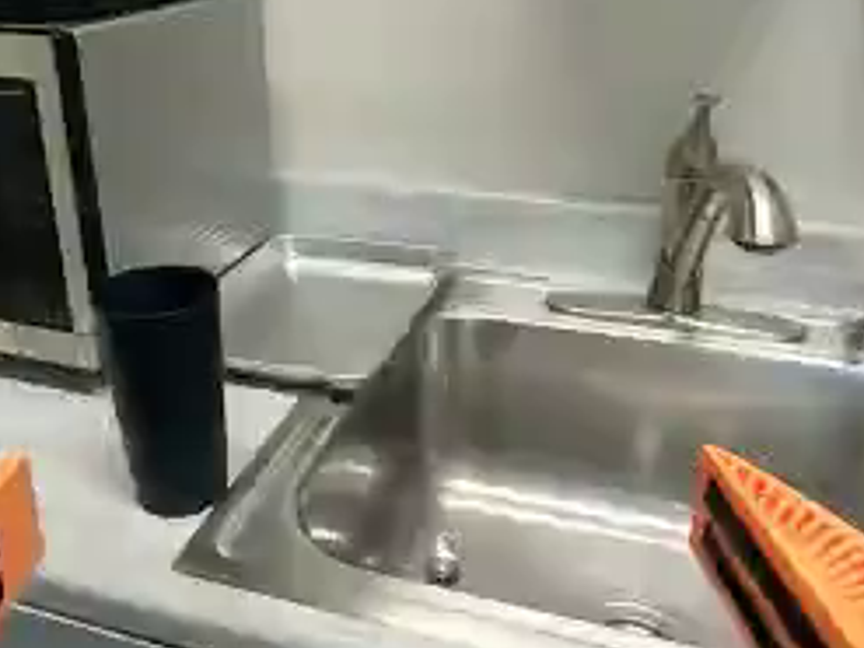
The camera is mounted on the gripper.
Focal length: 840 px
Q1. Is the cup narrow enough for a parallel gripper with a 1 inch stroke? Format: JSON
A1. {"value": false}

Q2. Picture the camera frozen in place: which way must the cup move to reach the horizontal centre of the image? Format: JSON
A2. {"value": "right"}

